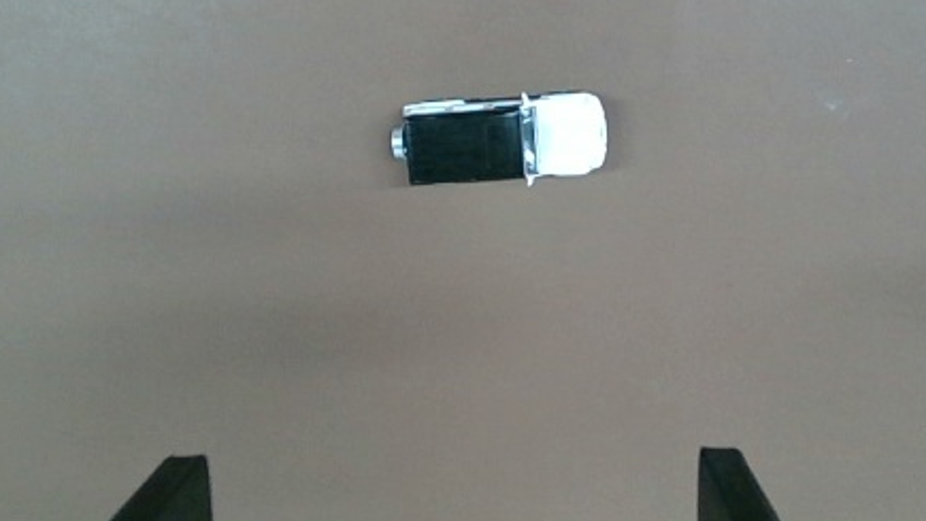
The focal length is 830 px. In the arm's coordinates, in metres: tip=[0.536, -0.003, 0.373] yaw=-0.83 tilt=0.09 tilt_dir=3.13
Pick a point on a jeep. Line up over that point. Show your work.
Jeep: at (505, 143)
Going straight down, the gripper lands at: (530, 174)
Offset right in the image ≈ -0.014 m
Offset up in the image ≈ 0.020 m
Image right, in the arm's axes = (cos(yaw), sin(yaw)) = (cos(-0.83), sin(-0.83)) = (0.675, -0.738)
Image up, in the arm's axes = (-sin(yaw), cos(yaw)) = (0.738, 0.675)
Move = offset right * image right + offset up * image up = -0.014 * (0.675, -0.738) + 0.020 * (0.738, 0.675) = (0.005, 0.024) m
Goal = tip + move = (0.536, -0.003) + (0.005, 0.024) = (0.541, 0.021) m
Length of the move = sqrt(0.005^2 + 0.024^2) = 0.025 m
Lined up already (within 0.02 m)? 0.025 >= 0.02, so no
